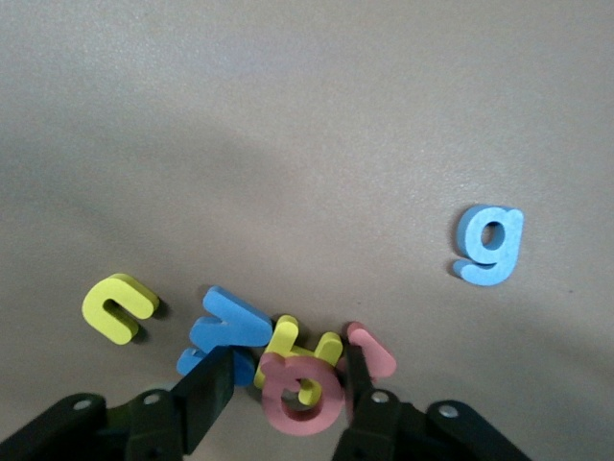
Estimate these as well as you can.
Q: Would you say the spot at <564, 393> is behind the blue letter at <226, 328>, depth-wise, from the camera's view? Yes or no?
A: yes
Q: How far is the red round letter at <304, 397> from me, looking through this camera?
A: Close to 152 mm.
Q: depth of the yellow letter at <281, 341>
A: Its depth is about 147 mm.
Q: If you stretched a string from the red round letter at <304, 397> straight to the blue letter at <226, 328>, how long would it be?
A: It's about 43 mm.
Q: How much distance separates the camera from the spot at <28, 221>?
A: Looks like 146 mm.
